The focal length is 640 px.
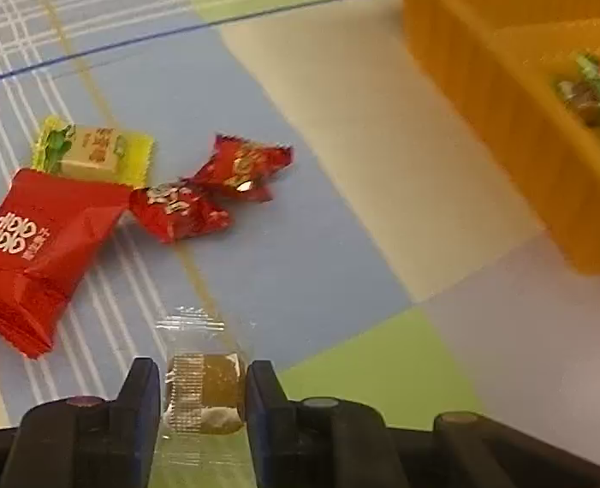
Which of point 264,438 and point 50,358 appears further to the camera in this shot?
point 50,358

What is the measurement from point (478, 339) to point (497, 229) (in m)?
0.06

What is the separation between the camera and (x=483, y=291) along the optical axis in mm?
247

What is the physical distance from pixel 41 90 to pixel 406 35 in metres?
0.18

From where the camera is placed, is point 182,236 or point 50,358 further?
point 182,236

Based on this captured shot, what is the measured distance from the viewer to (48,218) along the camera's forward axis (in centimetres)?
19.4

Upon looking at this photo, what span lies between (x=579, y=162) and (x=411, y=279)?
79 millimetres

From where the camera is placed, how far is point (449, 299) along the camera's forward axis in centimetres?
24.2

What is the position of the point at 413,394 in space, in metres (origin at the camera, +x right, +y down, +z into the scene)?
(0.040, 0.052, 0.216)

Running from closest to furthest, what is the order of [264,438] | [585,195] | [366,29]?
[264,438] < [585,195] < [366,29]

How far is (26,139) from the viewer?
24.4cm

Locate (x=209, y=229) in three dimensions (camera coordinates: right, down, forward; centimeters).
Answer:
(-3.3, -0.5, 22.9)

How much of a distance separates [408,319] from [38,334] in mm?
129

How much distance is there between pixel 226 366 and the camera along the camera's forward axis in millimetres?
147

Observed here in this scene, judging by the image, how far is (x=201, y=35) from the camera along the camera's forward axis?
0.30m

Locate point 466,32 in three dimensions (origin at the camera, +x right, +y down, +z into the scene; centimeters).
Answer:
(7.0, -8.5, 24.7)

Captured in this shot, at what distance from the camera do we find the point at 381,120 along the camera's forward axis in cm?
29.2

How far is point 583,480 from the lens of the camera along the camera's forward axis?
0.258 ft

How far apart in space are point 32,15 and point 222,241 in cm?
16.4

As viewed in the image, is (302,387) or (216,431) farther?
(302,387)

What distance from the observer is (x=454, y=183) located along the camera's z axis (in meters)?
0.28

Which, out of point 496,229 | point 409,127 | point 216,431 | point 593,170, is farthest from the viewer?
point 409,127
